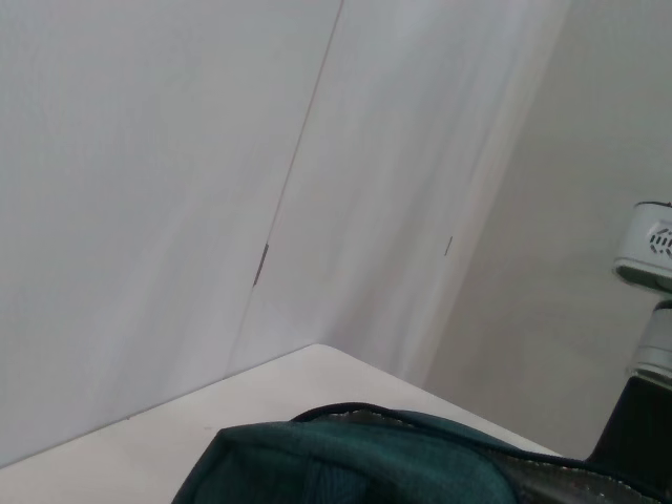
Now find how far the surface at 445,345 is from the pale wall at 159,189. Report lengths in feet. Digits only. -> 4.1
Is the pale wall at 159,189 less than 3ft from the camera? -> yes
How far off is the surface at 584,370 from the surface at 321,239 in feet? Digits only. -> 3.3
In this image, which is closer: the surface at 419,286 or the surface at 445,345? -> surface at 419,286
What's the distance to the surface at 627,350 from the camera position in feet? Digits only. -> 4.7
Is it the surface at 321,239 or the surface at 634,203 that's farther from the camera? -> surface at 634,203
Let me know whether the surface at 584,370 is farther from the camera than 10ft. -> no
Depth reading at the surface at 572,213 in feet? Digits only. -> 4.8
